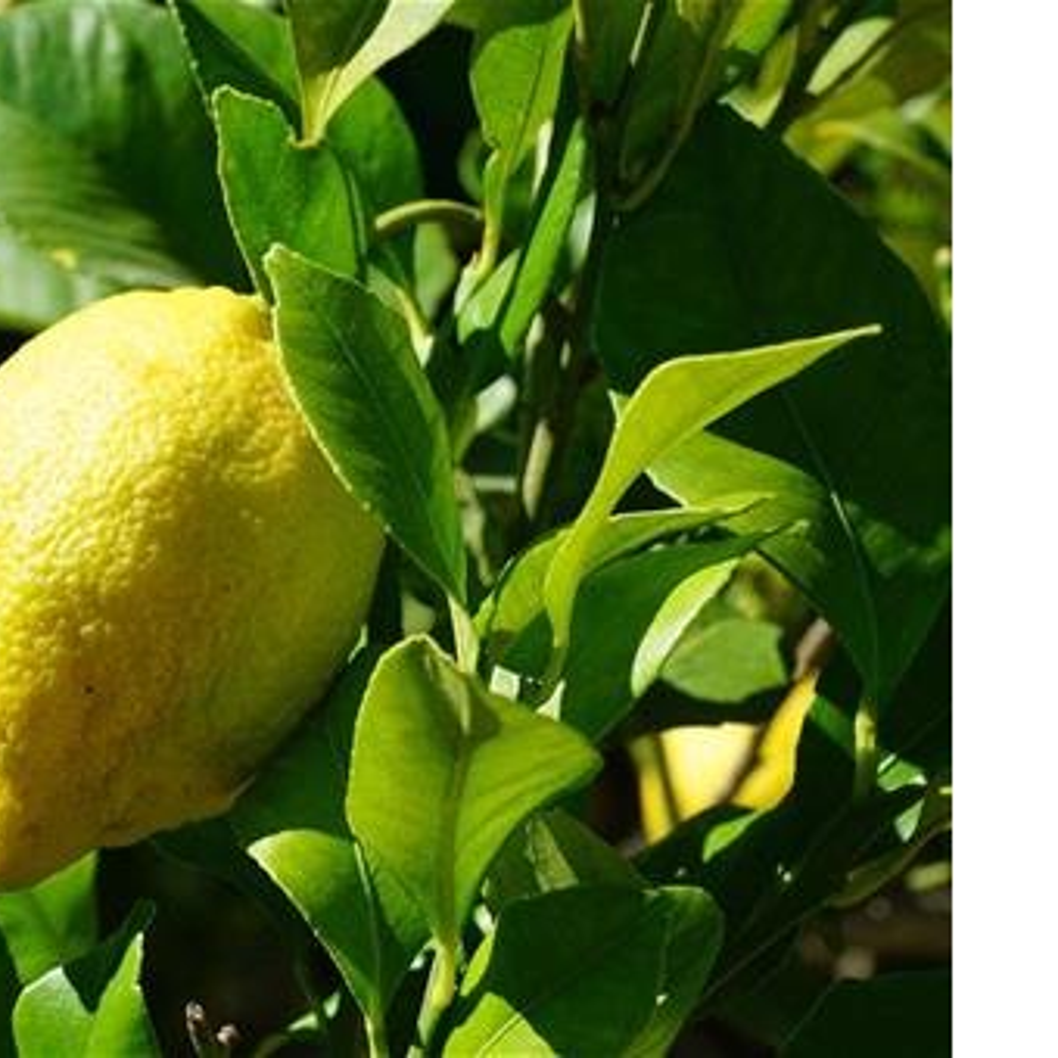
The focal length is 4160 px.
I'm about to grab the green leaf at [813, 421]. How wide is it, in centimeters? 4.7 cm
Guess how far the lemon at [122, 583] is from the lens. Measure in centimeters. 57.7 cm
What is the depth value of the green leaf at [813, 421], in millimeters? 630 mm
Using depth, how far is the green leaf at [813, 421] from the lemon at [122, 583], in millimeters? 119 mm
